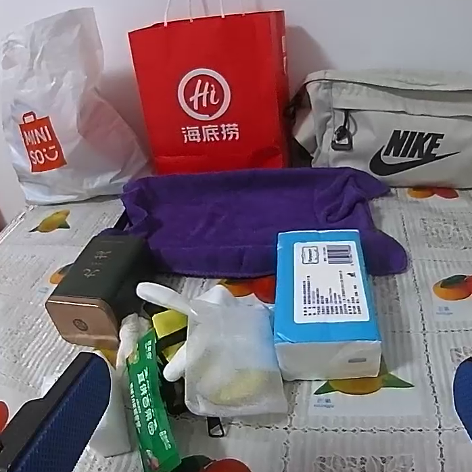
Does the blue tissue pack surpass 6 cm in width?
yep
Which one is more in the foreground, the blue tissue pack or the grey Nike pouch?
the blue tissue pack
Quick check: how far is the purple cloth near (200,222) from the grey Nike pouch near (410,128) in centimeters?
34.5 cm
